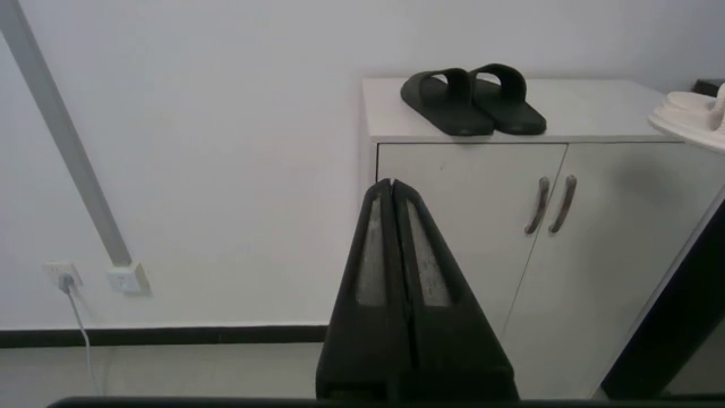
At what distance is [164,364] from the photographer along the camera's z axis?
103.4 cm

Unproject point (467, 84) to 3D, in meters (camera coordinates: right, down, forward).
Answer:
(0.158, -0.182, 0.538)

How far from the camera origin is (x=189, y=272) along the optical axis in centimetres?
94.4

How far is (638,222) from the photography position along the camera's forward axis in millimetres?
567

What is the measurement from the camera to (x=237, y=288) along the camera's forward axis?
98.2 centimetres

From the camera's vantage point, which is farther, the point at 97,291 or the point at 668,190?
the point at 97,291

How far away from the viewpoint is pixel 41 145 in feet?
2.450

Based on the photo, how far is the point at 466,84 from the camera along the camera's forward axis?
540 millimetres

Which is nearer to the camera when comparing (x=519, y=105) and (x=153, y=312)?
(x=519, y=105)

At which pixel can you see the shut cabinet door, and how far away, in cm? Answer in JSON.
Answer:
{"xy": [487, 194], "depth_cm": 51.7}

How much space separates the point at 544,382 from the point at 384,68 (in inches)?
30.13

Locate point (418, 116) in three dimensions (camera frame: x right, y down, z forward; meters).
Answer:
(0.082, -0.129, 0.513)

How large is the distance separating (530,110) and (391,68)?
298 mm

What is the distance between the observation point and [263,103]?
729 mm

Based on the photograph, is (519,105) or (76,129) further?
(76,129)

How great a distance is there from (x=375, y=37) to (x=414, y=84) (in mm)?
195

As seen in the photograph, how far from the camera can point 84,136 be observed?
744 mm

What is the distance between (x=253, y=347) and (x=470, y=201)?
842 mm
